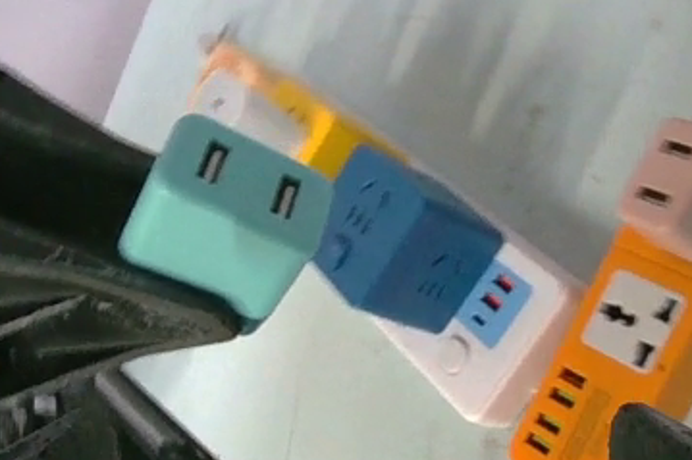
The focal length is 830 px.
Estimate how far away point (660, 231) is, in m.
0.285
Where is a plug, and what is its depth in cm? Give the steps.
Location: (228, 218)
Opposite edges: (147, 178), (309, 259)
Size in pixels = √((309 - 147)² + (259 - 178)²) = 181 px
Real size ≈ 3.9 cm
Depth = focal length × real size / size in pixels = 830 × 3.9 / 181 = 17.9 cm
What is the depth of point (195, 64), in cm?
69.5
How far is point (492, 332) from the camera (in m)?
0.379
